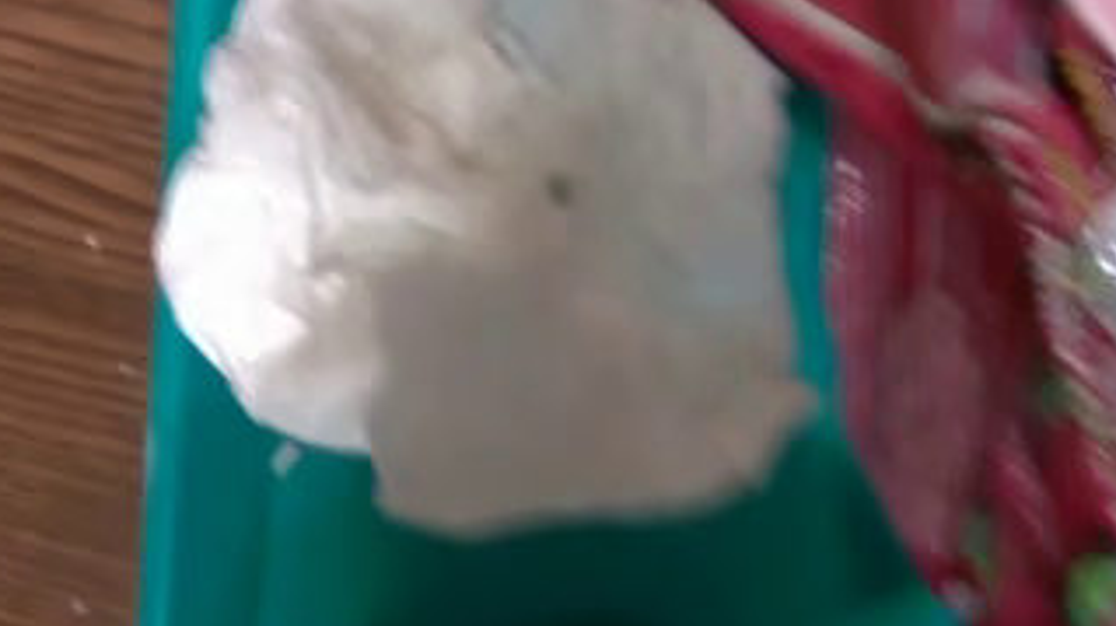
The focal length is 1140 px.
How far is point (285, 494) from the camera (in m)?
0.188
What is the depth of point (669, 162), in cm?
13.6
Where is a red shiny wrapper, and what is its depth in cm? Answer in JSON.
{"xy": [1086, 340], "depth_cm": 11.2}
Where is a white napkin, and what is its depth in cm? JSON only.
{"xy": [470, 260], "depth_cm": 14.1}
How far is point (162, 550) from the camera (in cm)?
17.9
